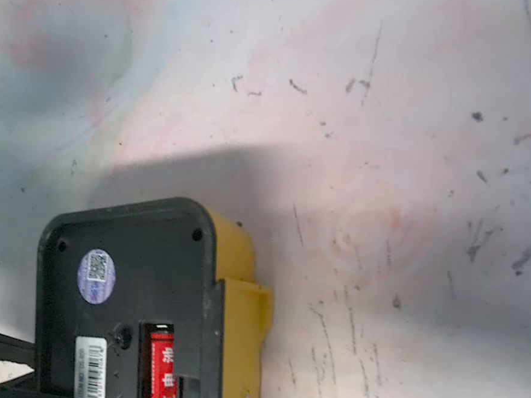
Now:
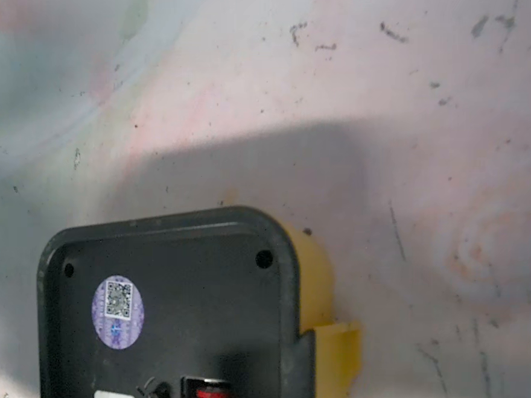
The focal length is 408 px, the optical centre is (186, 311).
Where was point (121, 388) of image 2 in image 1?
[96, 333]
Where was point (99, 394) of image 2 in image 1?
[79, 339]
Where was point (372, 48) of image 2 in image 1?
[284, 96]
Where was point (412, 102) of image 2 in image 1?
[309, 134]
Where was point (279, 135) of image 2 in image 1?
[222, 154]
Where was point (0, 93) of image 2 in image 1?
[15, 114]
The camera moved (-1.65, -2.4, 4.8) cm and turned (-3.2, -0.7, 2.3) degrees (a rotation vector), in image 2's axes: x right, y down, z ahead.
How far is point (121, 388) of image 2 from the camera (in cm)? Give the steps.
Match in image 1: (96, 333)
Lens distortion: small
Corrected for the turn = (96, 333) rotated by (3.2, 0.7, -2.3) degrees = (102, 314)
Shift in y = 314 - 388 = -74 px
Pixels from centre = 314 - 311 = 3 px
Depth = (focal length × move down - pixels from centre × move ahead) / shift = (408 × (-2.4) - 3 × 4.8) / (-74) = (-979.2 - 14.4) / (-74) = -993.6 / (-74) = 13.4 cm
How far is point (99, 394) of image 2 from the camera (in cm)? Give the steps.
Match in image 1: (79, 339)
Lens distortion: small
Corrected for the turn = (79, 339) rotated by (3.2, 0.7, -2.3) degrees = (85, 320)
Shift in y = 320 - 394 = -74 px
Pixels from centre = 320 - 311 = 9 px
Depth = (focal length × move down - pixels from centre × move ahead) / shift = (408 × (-2.4) - 9 × 4.8) / (-74) = (-979.2 - 43.2) / (-74) = -1022.4 / (-74) = 13.8 cm
